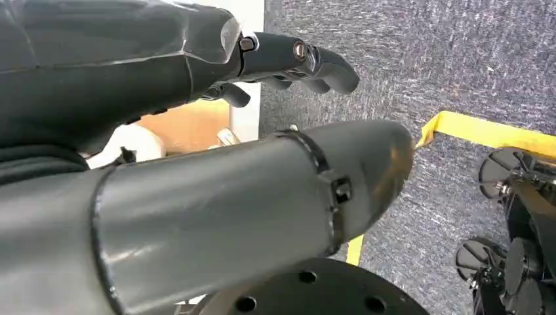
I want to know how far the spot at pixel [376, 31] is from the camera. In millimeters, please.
Around 651 mm
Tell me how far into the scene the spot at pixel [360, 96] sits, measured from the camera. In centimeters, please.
Around 72.6 cm
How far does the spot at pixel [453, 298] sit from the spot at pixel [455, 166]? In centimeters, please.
Around 30.3 cm
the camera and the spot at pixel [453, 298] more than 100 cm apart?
No
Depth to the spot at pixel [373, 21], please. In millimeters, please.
Around 653 mm
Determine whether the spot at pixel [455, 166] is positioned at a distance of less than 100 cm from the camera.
Yes
